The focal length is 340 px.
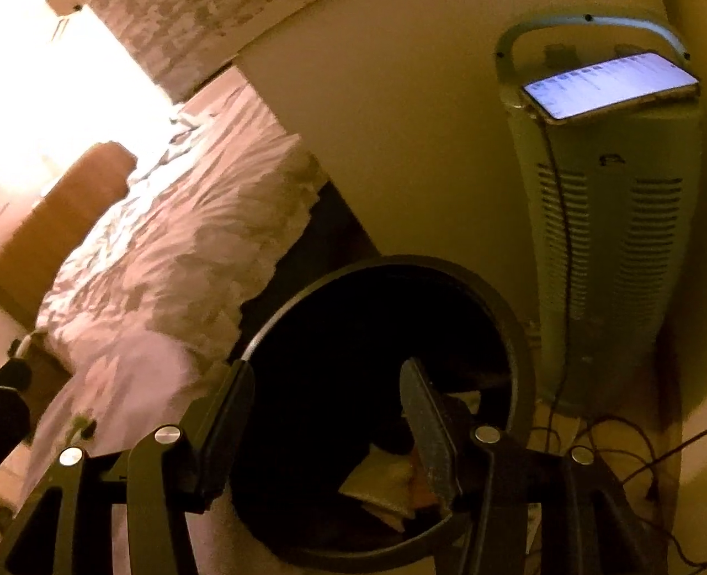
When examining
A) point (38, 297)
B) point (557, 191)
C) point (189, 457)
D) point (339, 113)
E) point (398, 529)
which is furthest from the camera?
point (38, 297)

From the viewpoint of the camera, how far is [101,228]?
179.1 cm

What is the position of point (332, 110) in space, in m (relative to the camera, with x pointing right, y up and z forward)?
(-0.024, 0.238, 0.418)

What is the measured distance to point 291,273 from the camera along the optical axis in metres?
0.796

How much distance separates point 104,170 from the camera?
2017 mm

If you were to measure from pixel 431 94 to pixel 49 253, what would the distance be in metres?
2.529

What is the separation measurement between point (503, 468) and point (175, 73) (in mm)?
2278

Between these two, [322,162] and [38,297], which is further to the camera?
[38,297]

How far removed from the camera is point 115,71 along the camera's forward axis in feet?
5.085

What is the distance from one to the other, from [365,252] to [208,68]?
148.5 centimetres

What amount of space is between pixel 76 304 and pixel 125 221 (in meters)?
0.743

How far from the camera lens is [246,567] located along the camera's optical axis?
15.0 cm

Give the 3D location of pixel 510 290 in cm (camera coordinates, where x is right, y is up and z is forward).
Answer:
(30.0, -0.5, 60.3)

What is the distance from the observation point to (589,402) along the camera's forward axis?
0.452 m

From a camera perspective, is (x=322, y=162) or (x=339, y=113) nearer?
(x=339, y=113)

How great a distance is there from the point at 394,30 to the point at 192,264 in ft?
1.776

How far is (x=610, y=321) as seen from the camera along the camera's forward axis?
314 mm

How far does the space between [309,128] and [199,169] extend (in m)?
1.125

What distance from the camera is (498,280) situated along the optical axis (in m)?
0.595

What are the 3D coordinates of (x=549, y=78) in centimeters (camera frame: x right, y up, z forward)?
(16.8, 17.2, 21.0)

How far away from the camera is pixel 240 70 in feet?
1.267

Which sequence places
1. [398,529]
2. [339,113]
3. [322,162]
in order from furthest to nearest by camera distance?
[322,162], [339,113], [398,529]

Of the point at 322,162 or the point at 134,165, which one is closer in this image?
the point at 322,162
